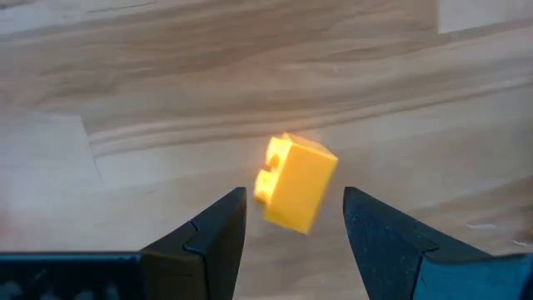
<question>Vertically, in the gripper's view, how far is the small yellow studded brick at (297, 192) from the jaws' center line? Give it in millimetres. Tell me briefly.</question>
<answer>5 mm up.</answer>
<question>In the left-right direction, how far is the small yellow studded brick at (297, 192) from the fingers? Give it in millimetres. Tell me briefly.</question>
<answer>Close to 1 mm to the left.</answer>
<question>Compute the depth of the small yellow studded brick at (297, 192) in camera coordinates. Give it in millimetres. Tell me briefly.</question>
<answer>The small yellow studded brick at (297, 192) sits about 102 mm away.</answer>
